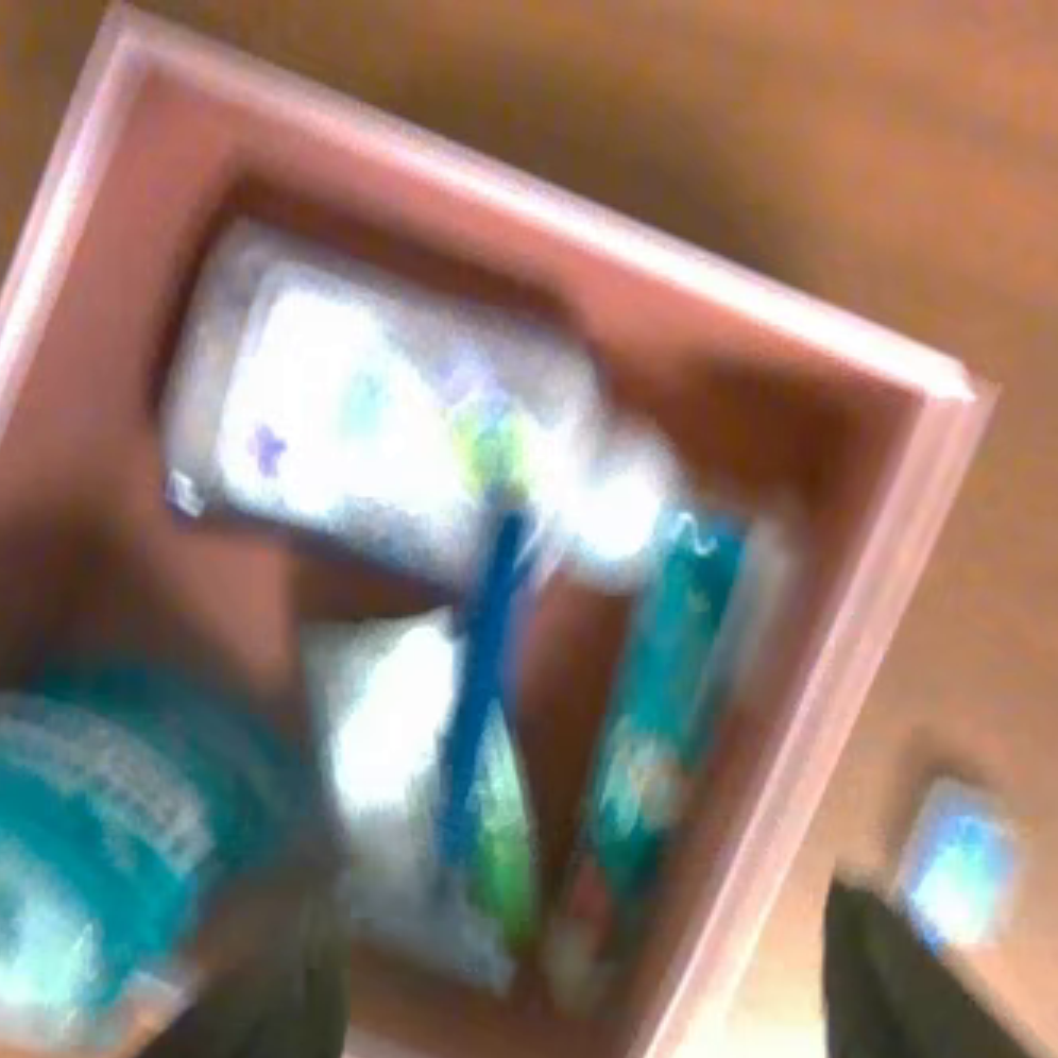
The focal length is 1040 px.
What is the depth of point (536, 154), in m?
0.298
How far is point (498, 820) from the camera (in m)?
0.265
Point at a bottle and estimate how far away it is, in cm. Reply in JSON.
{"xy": [380, 403], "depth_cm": 25.4}
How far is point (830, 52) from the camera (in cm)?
29.5
